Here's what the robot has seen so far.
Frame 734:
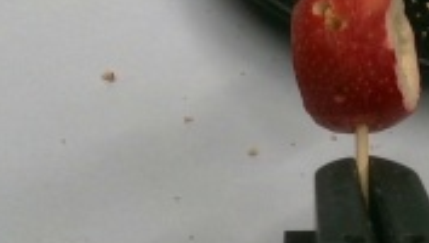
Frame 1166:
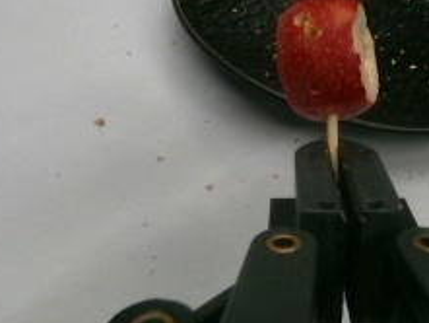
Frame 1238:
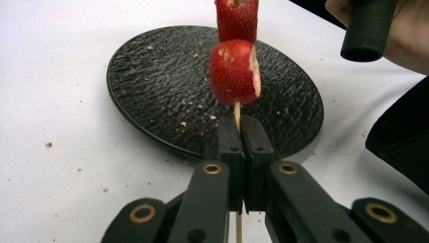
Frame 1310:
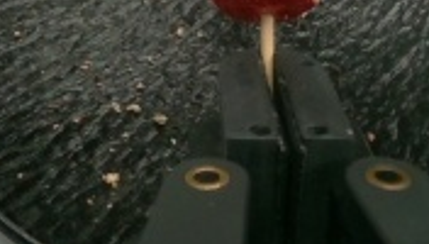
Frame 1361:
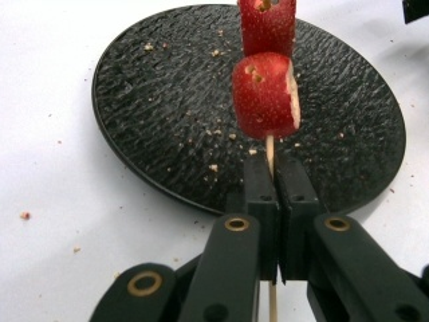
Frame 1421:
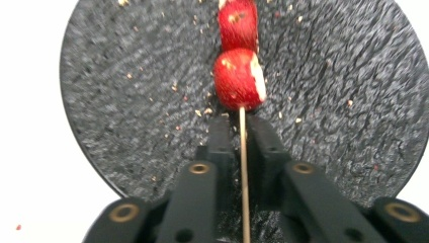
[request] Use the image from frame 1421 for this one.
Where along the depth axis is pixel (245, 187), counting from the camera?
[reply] about 3.3 in
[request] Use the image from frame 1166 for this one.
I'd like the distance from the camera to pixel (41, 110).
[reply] about 7.5 in
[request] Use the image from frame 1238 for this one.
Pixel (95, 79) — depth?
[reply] about 8.3 in
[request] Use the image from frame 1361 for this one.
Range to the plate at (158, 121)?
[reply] about 7.1 in
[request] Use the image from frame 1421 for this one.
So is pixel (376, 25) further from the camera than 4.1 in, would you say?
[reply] yes
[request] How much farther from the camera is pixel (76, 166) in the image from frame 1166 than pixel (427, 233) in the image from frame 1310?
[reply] 4.4 in
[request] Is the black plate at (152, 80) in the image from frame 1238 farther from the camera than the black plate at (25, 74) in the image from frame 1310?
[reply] yes
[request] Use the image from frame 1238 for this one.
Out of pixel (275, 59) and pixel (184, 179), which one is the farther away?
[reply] pixel (275, 59)
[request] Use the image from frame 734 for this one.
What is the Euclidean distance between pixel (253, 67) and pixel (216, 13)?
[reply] about 1.3 in
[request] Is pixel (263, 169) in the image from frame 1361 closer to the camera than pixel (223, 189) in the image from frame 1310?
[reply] no
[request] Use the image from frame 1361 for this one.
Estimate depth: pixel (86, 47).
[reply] about 9.3 in
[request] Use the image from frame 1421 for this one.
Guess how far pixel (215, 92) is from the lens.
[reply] about 5.0 in
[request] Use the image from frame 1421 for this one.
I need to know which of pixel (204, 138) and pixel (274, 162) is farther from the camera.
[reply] pixel (204, 138)
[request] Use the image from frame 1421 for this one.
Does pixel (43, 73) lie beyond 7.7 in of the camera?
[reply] no
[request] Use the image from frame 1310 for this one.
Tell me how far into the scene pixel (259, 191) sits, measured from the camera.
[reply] about 3.2 in
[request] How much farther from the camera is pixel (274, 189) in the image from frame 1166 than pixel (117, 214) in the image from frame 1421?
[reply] 4.4 in
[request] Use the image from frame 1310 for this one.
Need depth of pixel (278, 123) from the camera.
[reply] about 3.5 in
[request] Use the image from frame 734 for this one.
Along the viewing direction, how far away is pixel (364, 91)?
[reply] about 3.3 in
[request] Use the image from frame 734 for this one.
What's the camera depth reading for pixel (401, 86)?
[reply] about 3.3 in
